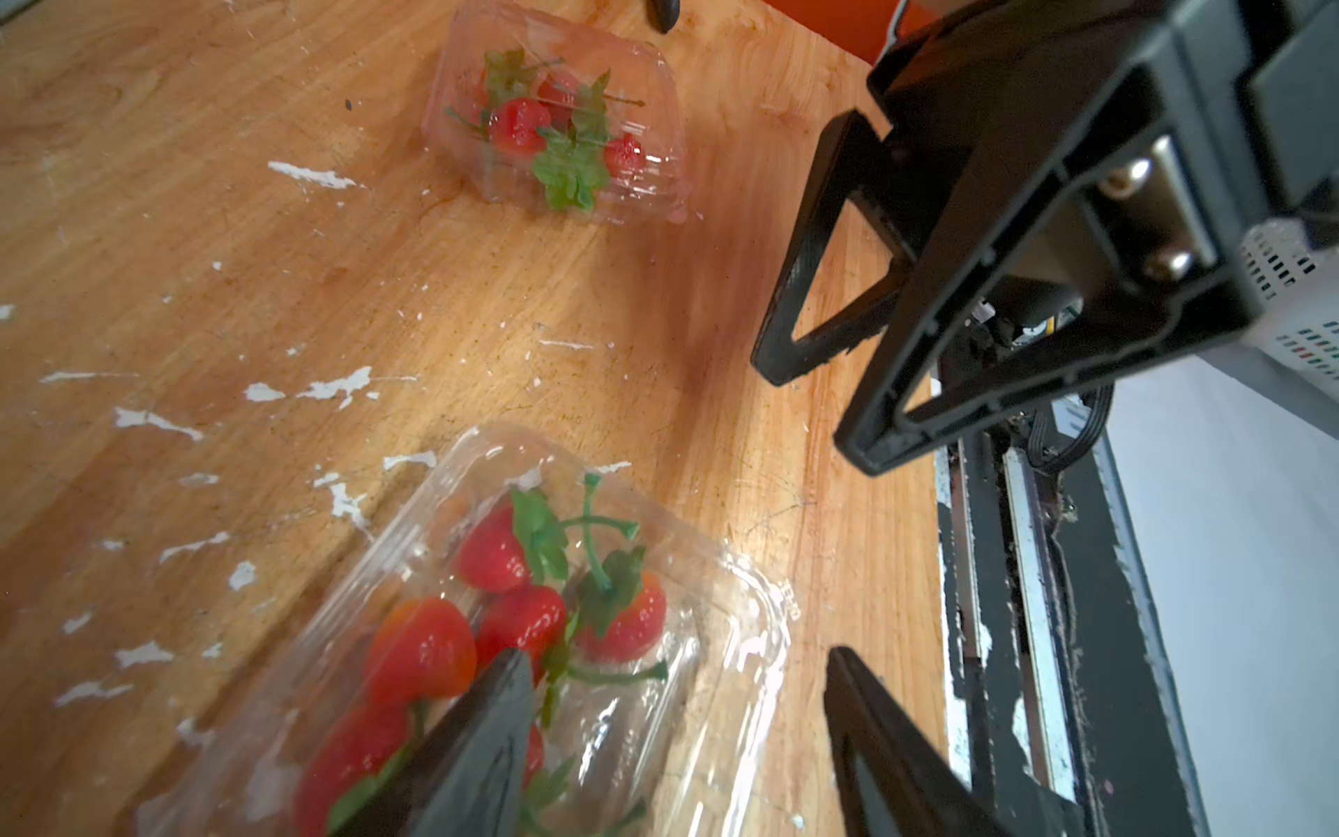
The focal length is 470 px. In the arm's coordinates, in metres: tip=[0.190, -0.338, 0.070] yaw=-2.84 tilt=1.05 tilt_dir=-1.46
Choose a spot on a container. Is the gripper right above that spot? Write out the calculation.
Container: pixel (662, 742)
Where the gripper would land: (619, 682)
Error right in the image ≈ 0.014 m
Error up in the image ≈ -0.014 m
Image right, in the arm's axes = (cos(yaw), sin(yaw)) = (cos(-2.84), sin(-2.84)) = (-0.955, -0.297)
Image up, in the arm's axes = (-sin(yaw), cos(yaw)) = (0.297, -0.955)
Move = error right · image right + error up · image up = 0.014 · (-0.955, -0.297) + (-0.014) · (0.297, -0.955) = (-0.018, 0.009) m
Goal = tip + move = (0.190, -0.338) + (-0.018, 0.009) = (0.172, -0.329) m
Length of the move = √((-0.018)² + 0.009²) = 0.02012 m
Lined up (within 0.02 m)? 0.02012 ≥ 0.02, so no
